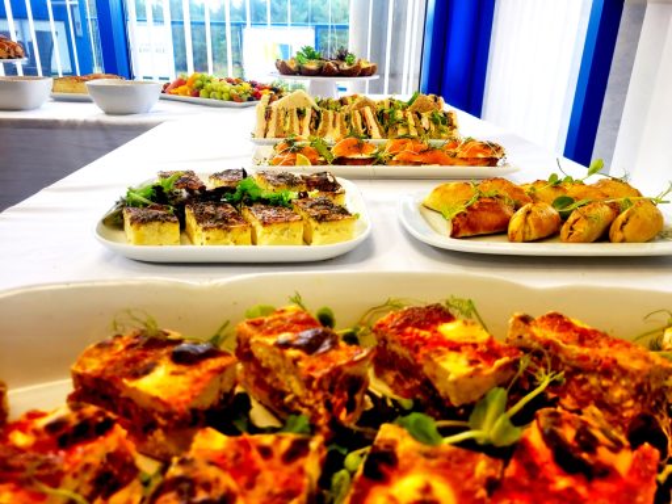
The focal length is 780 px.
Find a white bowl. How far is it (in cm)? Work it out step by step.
Location: (124, 95)
Edge pixels: (89, 93), (158, 96)
Size in the image = sqrt((158 - 89)^2 + (96 - 93)^2) = 69 px
Actual size: about 18.9 cm
Distance from the camera = focal length * actual size / size in the image = 780 * 18.9 / 69 = 213.7 cm
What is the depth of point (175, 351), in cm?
90.2
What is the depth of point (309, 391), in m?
0.887
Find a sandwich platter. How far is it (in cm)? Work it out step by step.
Location: (389, 169)
Edge pixels: (252, 162), (517, 169)
Size in the image = sqrt((517 - 252)^2 + (169 - 162)^2) = 265 px
Actual size: about 51.8 cm
Distance from the camera = focal length * actual size / size in the image = 780 * 51.8 / 265 = 152.5 cm
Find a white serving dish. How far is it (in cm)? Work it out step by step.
Location: (242, 251)
Edge pixels: (105, 246), (370, 230)
Size in the image = sqrt((370 - 105)^2 + (246 - 230)^2) = 265 px
Actual size: about 38.1 cm
Distance from the camera = focal length * actual size / size in the image = 780 * 38.1 / 265 = 112.1 cm
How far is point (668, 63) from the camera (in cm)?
223.4
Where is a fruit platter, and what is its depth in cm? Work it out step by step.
Location: (217, 91)
Edge pixels: (163, 88), (281, 92)
Size in the image = sqrt((281 - 163)^2 + (92 - 88)^2) = 118 px
Actual size: about 37.6 cm
Distance from the camera = focal length * actual size / size in the image = 780 * 37.6 / 118 = 248.5 cm
